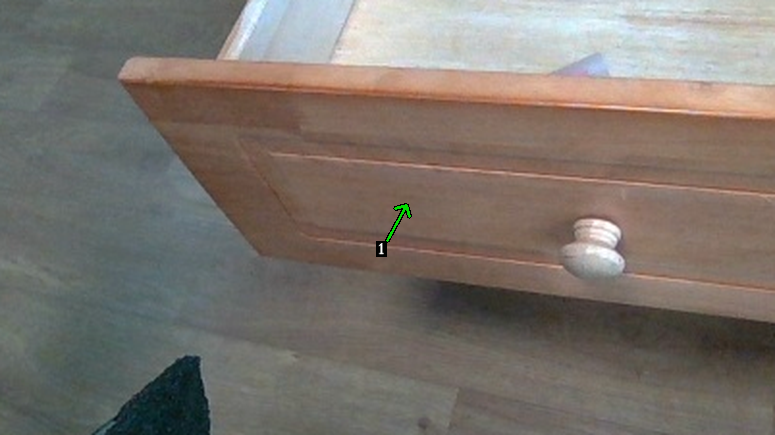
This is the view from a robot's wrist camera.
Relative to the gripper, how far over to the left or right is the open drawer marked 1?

0.9 in left

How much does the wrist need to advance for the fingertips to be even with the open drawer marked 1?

8.0 in

